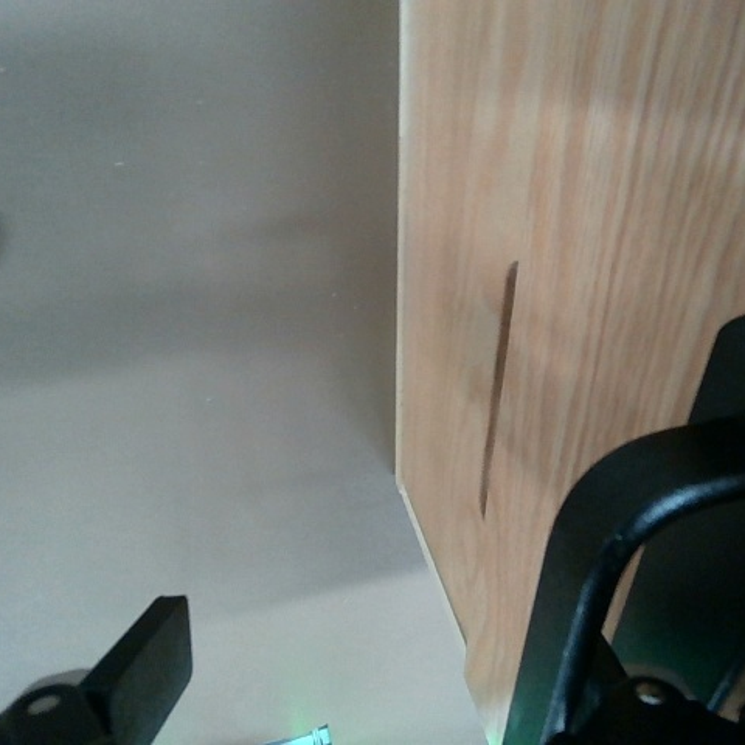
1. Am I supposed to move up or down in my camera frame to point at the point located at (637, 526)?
The gripper should go up.
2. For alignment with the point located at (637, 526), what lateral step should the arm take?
0.05 meters to the right, roughly.
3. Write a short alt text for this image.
A light wooden panel with a narrow slot stands by a plain grey surface, with black gripper parts at the lower edges.
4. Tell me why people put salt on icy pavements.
Salt lowers the freezing point of water, so it helps melt the ice and makes the pavement less slippery.
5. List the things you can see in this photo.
Wooden panel, grey surface, black gripper parts, small light-blue object
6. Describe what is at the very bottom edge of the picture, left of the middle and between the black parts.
It is a small light-blue object, mostly cut off by the edge of the picture.
